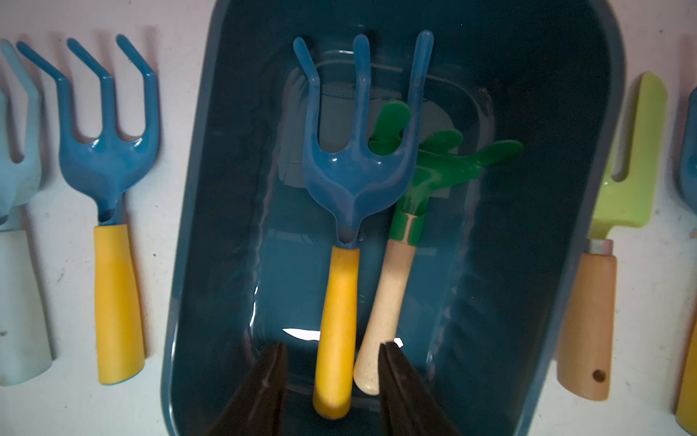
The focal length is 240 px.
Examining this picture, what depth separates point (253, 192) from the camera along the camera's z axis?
16.0 centimetres

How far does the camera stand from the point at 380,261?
0.541 feet

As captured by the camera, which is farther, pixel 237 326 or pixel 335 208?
pixel 237 326

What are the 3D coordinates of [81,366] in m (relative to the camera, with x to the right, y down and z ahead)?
(-0.197, 0.107, 0.187)

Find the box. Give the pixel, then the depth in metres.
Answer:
(211, 226), 0.128 metres

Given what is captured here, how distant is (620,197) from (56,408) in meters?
0.432

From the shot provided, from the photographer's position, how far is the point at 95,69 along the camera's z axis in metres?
0.162

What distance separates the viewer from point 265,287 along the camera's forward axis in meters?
0.171

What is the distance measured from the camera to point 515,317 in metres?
0.121

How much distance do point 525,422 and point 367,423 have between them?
3.37 inches

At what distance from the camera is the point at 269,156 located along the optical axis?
0.161 meters

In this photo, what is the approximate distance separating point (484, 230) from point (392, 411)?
117 mm

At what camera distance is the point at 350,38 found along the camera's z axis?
14.5 centimetres

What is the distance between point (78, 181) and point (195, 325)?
13.1 centimetres

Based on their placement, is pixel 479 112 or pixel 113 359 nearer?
pixel 479 112

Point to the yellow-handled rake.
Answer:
(350, 177)

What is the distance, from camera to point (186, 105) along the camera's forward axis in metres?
0.166

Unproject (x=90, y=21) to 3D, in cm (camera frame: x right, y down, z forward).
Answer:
(-16.7, -12.3, 16.4)
